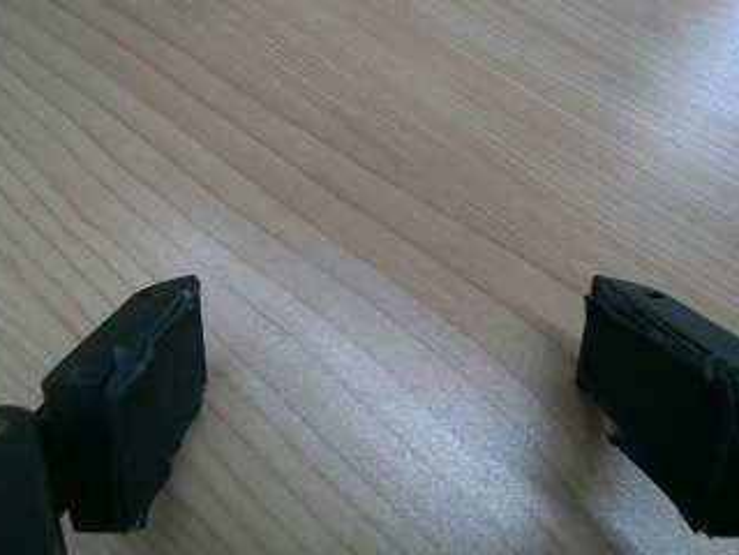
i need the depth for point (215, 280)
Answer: 11 centimeters.
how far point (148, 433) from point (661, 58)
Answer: 17 centimeters.
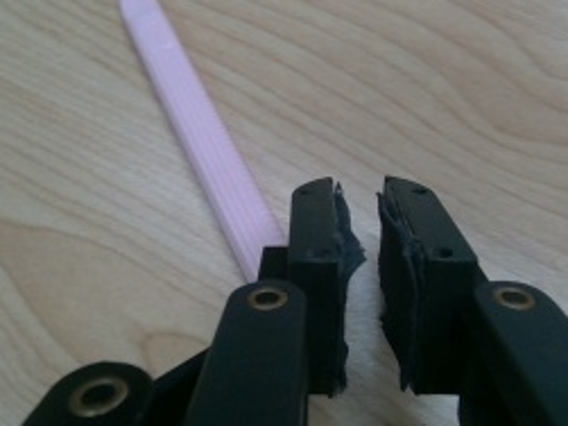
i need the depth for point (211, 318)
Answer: 12 centimeters.
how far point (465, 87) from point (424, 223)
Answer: 7 centimeters.
